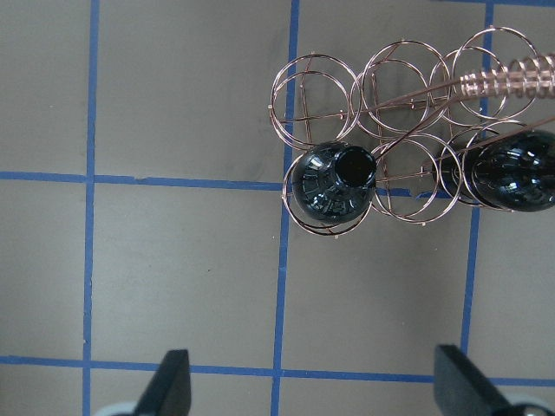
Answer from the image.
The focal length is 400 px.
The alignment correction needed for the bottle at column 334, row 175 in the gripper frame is 2.2 cm to the right and 7.0 cm up.
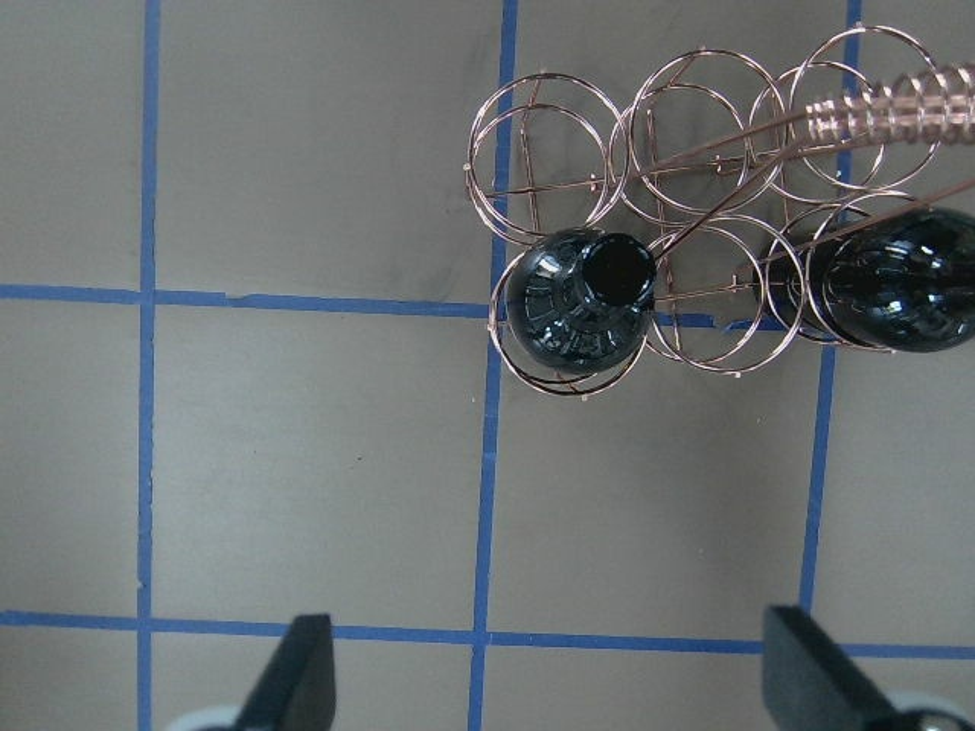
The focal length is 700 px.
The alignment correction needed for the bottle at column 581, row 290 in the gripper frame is 1.9 cm to the right and 7.7 cm up.
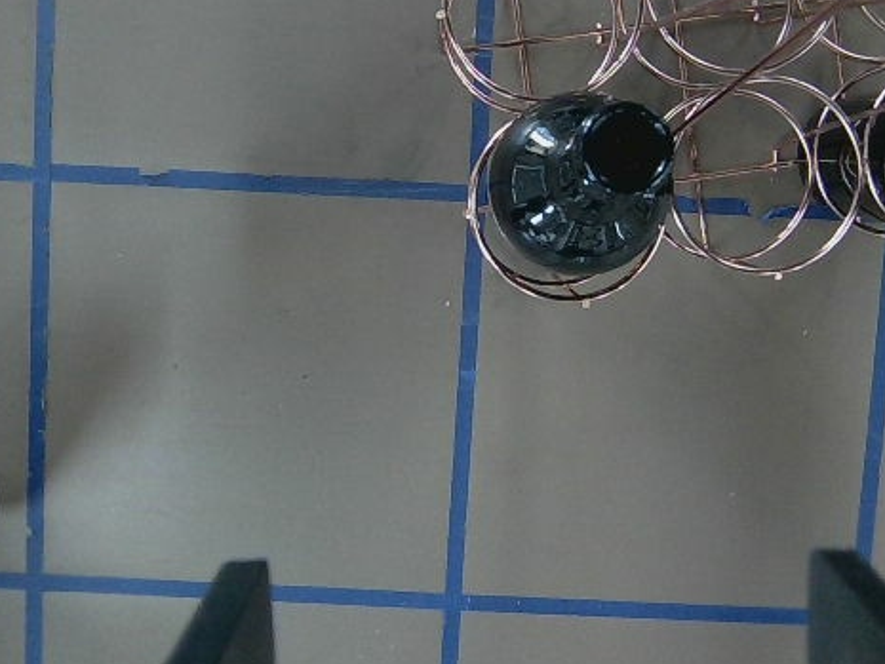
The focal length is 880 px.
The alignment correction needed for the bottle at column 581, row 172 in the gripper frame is 1.9 cm to the right and 7.2 cm up.
